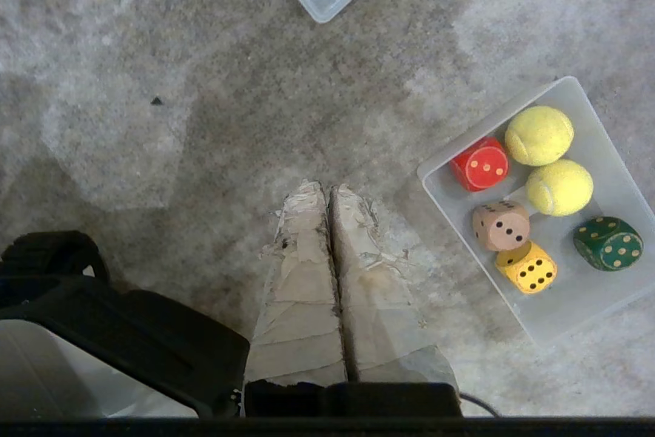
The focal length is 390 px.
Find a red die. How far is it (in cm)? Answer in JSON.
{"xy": [480, 165], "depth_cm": 42.5}
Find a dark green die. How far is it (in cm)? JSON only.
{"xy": [608, 244], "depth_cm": 44.2}
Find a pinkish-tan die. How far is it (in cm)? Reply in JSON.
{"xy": [501, 226], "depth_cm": 44.2}
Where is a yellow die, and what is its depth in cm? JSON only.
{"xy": [527, 267], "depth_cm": 45.4}
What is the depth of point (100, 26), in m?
0.46
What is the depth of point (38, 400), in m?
0.32
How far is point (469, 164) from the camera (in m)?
0.43
